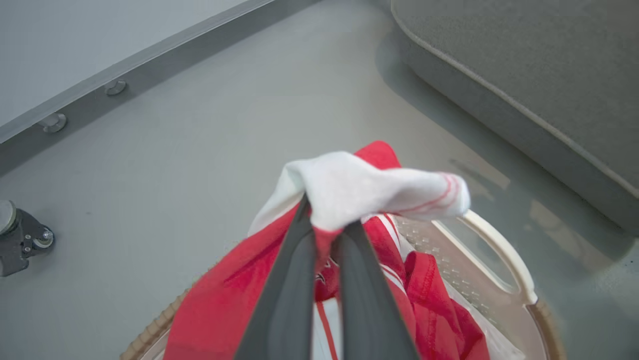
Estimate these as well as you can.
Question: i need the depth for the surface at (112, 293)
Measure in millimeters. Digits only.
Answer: 295

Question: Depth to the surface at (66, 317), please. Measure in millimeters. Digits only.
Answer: 279

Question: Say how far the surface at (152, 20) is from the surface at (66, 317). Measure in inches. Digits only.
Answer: 16.4

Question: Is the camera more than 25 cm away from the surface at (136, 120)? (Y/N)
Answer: Y

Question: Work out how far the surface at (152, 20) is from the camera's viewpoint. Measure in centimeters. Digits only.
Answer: 34.6

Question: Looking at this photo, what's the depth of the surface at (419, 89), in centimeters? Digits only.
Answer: 46.1

